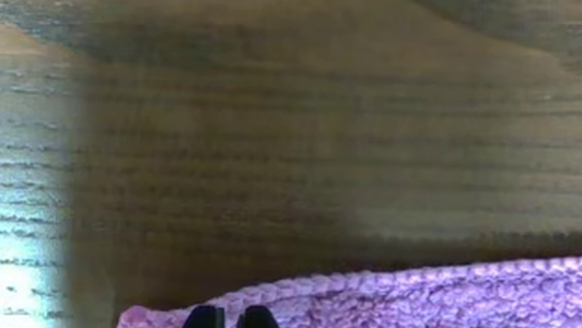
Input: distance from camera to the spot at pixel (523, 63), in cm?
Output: roughly 11.0 centimeters
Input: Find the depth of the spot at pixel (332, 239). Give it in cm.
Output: roughly 11.1 centimeters
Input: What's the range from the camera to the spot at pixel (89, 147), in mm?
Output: roughly 101 millimeters
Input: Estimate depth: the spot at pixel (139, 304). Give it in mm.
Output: roughly 108 millimeters
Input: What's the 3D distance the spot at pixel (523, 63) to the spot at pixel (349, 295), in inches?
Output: roughly 2.0 inches
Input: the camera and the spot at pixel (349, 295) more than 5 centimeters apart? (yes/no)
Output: yes
